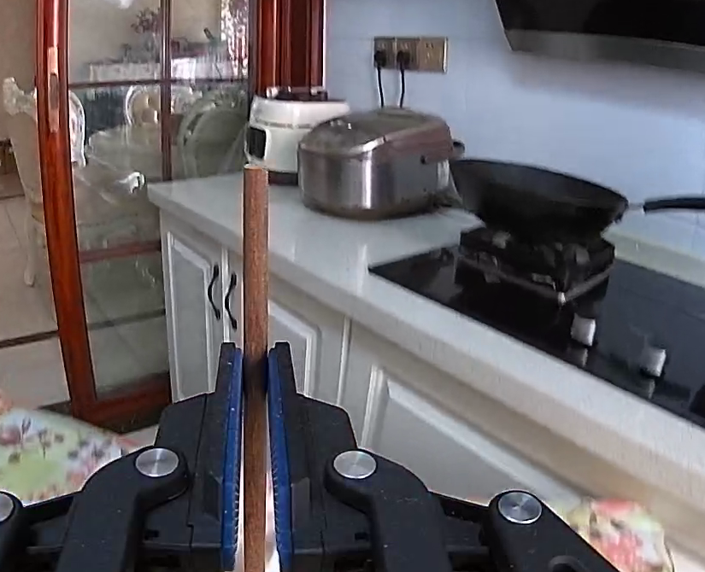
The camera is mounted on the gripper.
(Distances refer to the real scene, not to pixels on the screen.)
- Tell me how far it is between the point at (143, 300) and the point at (216, 149). A rough figure will do. Say it as you would aloud.
- twenty-one inches
- What's the distance from my viewpoint to the point at (655, 313)? A rough figure will do. Say it as you would aloud.
- twenty-eight inches
- Next: the point at (216, 149) or the point at (462, 551), which is closer to the camera?
- the point at (462, 551)
- What's the depth to the point at (506, 283)? A rough figure will do. Say it as you would aloud.
- thirty-two inches
- What's the depth of the point at (420, 447) in this frame? A rough figure will do. Say it as you would aloud.
- twenty-nine inches
- Quick sanity check: the point at (56, 343) more than 200 inches out from the camera? Yes or no?
- no
